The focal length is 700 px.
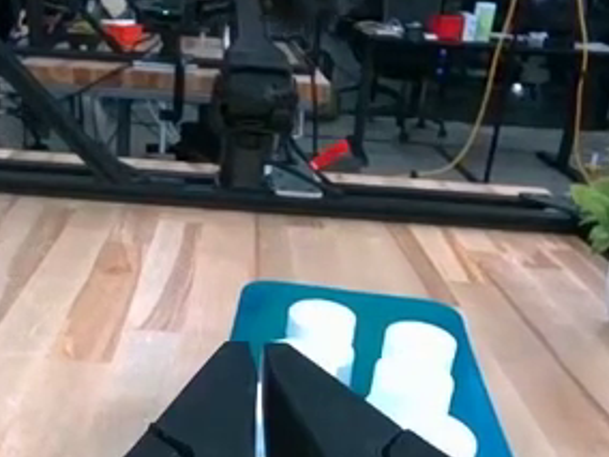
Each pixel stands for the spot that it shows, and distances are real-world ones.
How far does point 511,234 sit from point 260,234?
277mm

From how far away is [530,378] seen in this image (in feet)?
1.615

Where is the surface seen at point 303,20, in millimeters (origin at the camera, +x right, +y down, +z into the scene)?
(-2, -139, 481)

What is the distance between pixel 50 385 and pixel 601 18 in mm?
4699

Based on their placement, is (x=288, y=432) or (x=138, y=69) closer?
(x=288, y=432)

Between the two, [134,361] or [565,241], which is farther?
[565,241]

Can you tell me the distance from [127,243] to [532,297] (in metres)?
0.361

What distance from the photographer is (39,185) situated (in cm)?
73.8

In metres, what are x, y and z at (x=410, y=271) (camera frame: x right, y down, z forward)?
(0.094, 0.040, 0.652)

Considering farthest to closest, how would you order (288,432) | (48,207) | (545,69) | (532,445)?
(545,69)
(48,207)
(532,445)
(288,432)

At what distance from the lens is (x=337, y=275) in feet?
2.037

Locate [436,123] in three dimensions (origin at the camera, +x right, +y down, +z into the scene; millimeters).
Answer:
(788, -639, 4469)

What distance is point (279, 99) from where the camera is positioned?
28.30 inches

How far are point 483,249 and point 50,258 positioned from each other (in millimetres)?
424

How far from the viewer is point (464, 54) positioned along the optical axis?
14.246 ft

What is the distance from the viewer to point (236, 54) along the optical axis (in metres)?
0.710

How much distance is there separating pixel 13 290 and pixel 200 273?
6.10 inches

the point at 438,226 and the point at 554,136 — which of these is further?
the point at 554,136

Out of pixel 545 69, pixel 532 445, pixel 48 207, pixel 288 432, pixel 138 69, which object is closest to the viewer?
pixel 288 432

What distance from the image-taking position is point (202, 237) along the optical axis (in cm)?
67.7

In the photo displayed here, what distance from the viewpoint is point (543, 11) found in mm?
4346

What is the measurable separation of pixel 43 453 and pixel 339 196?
49.7 cm

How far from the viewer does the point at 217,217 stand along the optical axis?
2.397 feet
